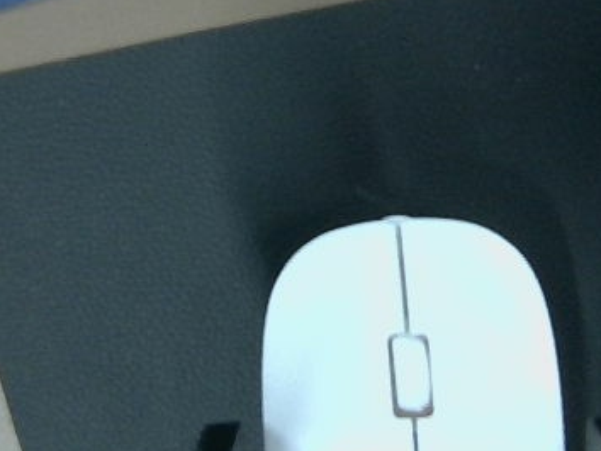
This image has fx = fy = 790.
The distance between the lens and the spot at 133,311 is 17.3 cm.
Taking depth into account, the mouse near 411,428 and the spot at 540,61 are 7.8 cm apart.
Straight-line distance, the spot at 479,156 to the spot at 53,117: 8.8 cm.
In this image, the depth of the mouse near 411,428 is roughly 15.6 cm.
